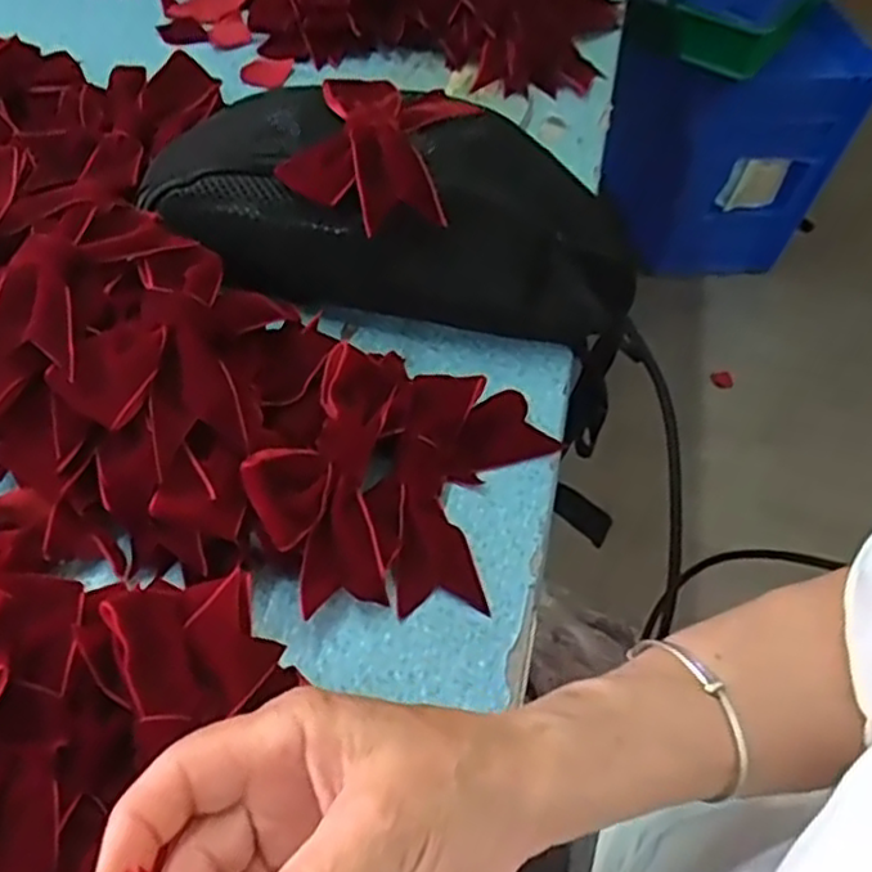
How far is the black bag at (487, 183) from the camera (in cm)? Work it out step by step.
Opposite edges: (138, 192), (635, 271)
Real size ≈ 28.2 cm
Size in the image = √((635 − 138)² + (271 − 192)²) = 503 px
Focal length ≈ 810 px
Distance from the camera = focal length × real size ÷ size in the image = 810 × 28.2 ÷ 503 = 45.4 cm
